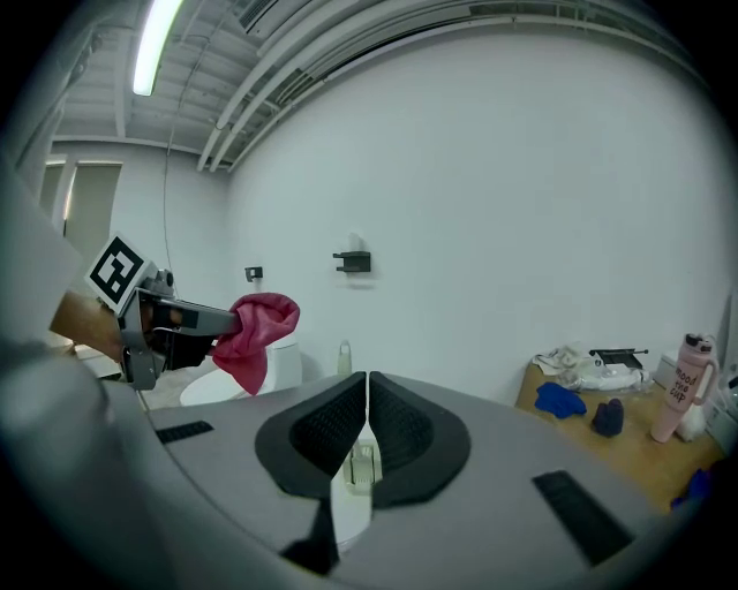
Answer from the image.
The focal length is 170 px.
Prompt: Depth estimate for the surface at 264,387, please. (in centimeters) Reply in plain English.
Response: It's 78.7 cm away.

Prompt: Does the surface at 245,288 fall at a range of less than 400 cm from the camera? Reply YES or NO.
Response: YES

Prompt: Let me know the depth of the cloth near 255,327. (in centimeters) Reply in plain English.
Response: Somewhere near 18.0 cm.

Prompt: Depth reading at the surface at 450,338? (in centimeters) Reply in plain English.
Response: The surface at 450,338 sits about 67.6 cm away.

